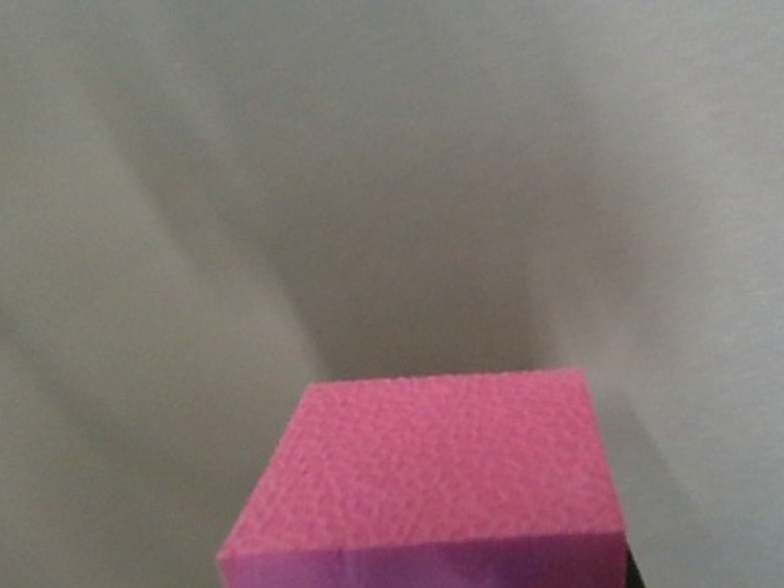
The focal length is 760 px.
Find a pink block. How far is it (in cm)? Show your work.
Location: (423, 559)
Endpoints: (221, 563), (623, 563)
Size in pixels = 623 - 221 = 402 px
Physical size: about 5.9 cm
Depth = focal length * physical size / size in pixels = 760 * 5.9 / 402 = 11.2 cm
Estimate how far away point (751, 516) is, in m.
0.21
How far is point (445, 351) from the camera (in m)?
0.21
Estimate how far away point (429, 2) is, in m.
0.19
